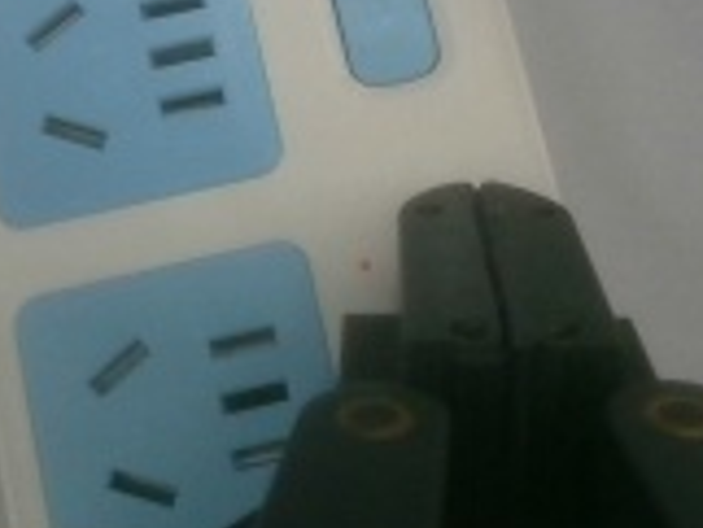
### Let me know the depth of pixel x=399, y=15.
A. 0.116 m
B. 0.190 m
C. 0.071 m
A

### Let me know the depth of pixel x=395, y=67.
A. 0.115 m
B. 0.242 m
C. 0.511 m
A

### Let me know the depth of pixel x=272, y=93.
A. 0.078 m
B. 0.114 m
B

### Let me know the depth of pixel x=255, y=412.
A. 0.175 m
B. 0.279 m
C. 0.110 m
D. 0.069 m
C

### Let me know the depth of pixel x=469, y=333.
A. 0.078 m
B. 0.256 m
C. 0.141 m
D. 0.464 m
A

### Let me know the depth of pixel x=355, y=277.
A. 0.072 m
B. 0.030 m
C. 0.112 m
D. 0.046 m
C

